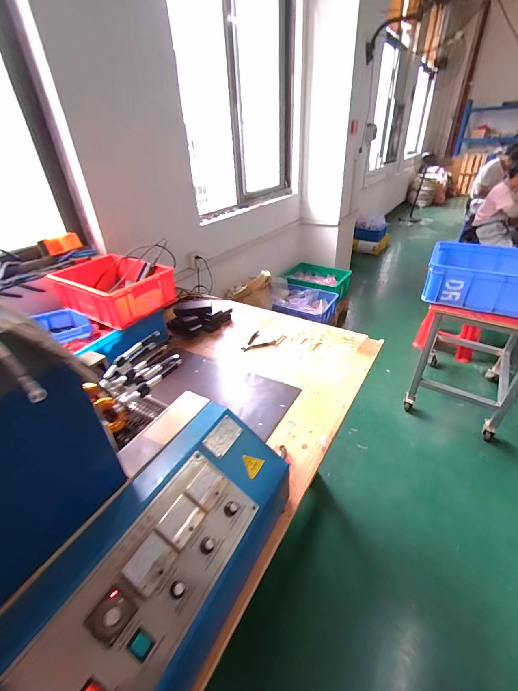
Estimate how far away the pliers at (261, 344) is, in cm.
128.8
